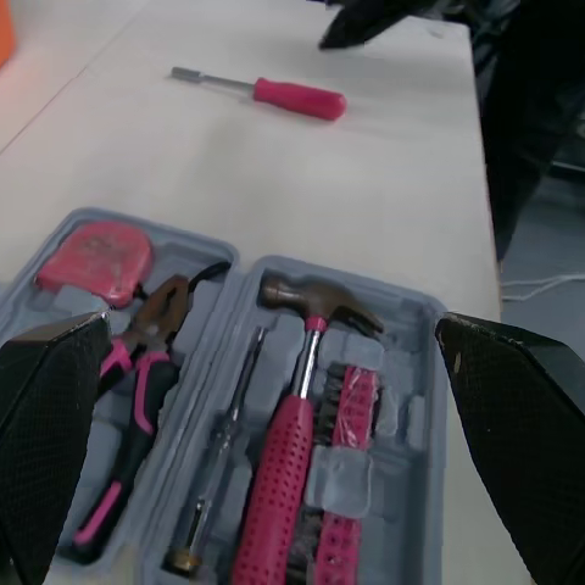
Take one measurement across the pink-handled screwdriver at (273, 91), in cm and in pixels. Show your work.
Physical span ~ 17.7 cm
Edge pixels: (175, 67), (345, 109)
Span in pixels = sqrt((345 - 175)**2 + (109 - 67)**2) = 175 px
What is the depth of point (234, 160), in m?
0.397
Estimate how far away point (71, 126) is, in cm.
41.8
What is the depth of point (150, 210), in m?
0.352
